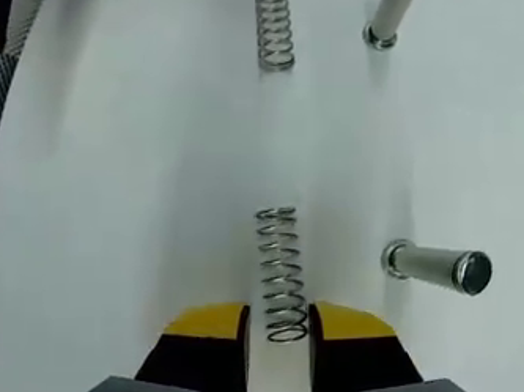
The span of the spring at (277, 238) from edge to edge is 0.6 in.
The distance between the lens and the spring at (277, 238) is 5.0 in.
